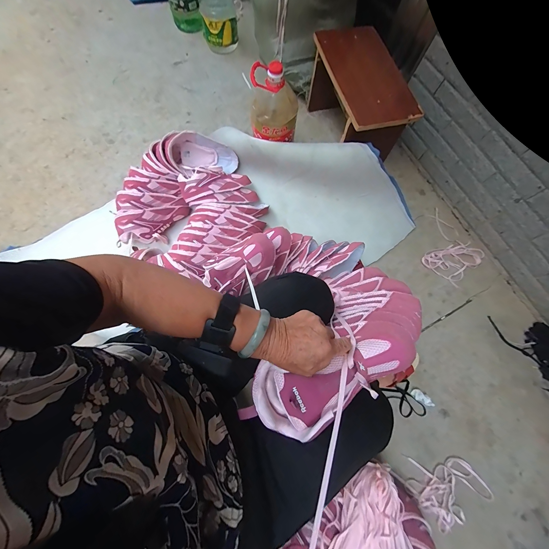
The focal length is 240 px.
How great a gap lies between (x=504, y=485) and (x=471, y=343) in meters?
0.41

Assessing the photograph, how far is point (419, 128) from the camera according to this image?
3.183 ft

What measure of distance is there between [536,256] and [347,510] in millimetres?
942

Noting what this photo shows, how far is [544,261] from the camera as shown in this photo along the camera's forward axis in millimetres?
766

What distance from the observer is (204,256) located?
0.76m

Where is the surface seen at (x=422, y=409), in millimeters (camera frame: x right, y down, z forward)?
(477, 435, 771)

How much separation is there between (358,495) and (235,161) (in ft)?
3.51

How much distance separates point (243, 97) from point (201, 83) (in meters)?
0.22

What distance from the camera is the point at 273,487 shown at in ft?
1.07

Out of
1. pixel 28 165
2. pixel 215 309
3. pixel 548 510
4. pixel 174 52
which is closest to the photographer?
pixel 215 309

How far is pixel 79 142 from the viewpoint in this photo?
99.6 cm

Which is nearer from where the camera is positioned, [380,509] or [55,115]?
[380,509]

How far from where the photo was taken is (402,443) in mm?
738

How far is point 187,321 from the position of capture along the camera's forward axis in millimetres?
268

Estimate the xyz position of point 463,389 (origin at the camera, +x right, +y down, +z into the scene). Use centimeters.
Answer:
(62.7, 38.3, 79.4)

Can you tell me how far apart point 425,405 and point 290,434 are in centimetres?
63.8

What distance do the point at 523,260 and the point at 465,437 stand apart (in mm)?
618

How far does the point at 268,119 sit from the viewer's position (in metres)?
0.78

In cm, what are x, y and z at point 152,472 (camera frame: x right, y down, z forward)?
(-9.9, 16.1, 19.5)

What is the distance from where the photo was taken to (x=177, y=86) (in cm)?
111.4

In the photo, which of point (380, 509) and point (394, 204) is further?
point (394, 204)

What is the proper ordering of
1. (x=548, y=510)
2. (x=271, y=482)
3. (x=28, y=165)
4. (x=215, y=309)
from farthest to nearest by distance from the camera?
(x=28, y=165)
(x=548, y=510)
(x=271, y=482)
(x=215, y=309)

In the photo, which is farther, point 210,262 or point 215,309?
point 210,262
